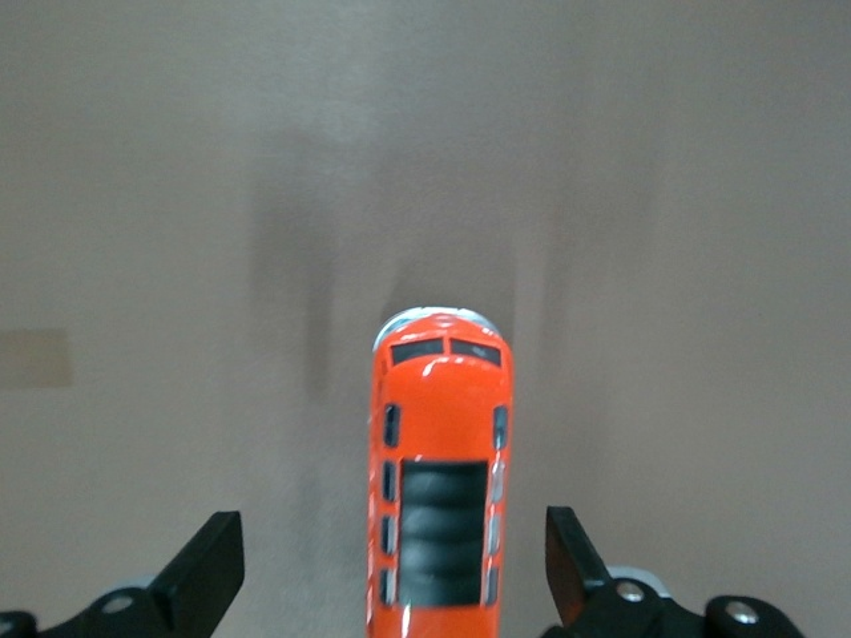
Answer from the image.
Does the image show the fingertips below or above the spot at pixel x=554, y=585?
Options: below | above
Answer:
above
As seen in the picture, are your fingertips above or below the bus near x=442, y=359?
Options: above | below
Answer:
below
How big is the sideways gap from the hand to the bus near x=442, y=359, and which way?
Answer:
right by 14 mm
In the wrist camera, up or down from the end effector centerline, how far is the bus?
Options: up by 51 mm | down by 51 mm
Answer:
up by 51 mm
